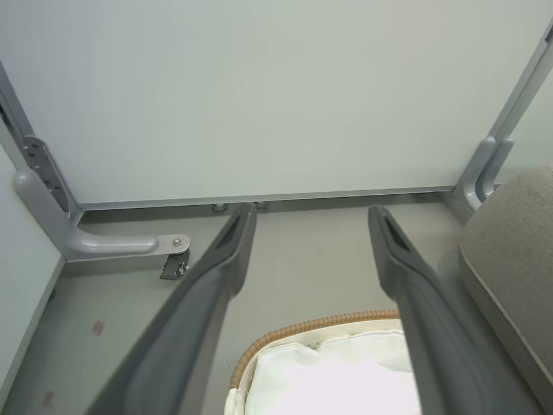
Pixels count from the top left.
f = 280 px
Query: How far is pixel (109, 153) from me, looking through this camera? I need it in millimetres. Return JSON.
Result: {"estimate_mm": 533}
Query: What is the distance between the camera and pixel (131, 199)? I need it in millimetres. Return JSON.
Result: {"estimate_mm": 611}
Query: Pixel (18, 208) from pixel (50, 106), distance? I need it in millimetres. Return JSON.
Result: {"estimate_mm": 171}
Query: Give the depth of pixel (98, 42) relative to the camera. I need it in millimetres. Return JSON.
Result: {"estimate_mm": 413}
Query: Tell me the distance from the viewpoint to pixel (50, 106). I need it in millimetres. Return JSON.
Result: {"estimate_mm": 464}
Query: Compute the norm of the vector from pixel (288, 72) to pixel (169, 57). I need it in millimetres. Return JSON.
Result: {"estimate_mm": 190}
Query: Distance of pixel (98, 42) relative to pixel (109, 153)? I need it in millimetres. Return JSON.
Result: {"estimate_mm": 189}
